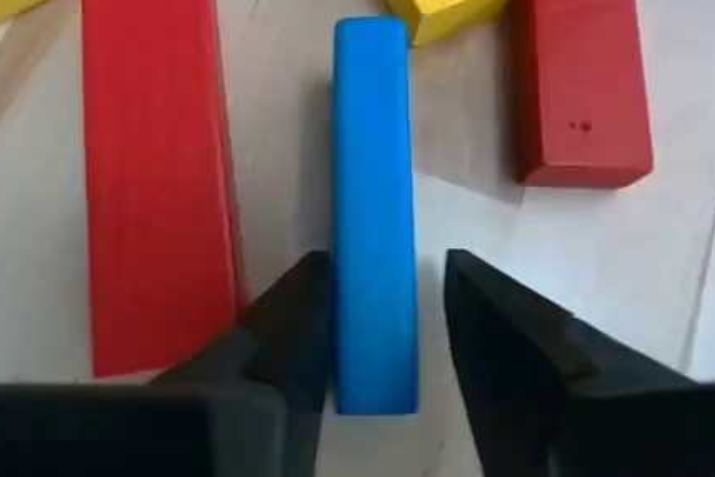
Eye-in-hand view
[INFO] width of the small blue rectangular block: 1.4 cm.
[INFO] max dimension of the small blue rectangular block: 7.1 cm.
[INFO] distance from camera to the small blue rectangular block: 9.3 cm.
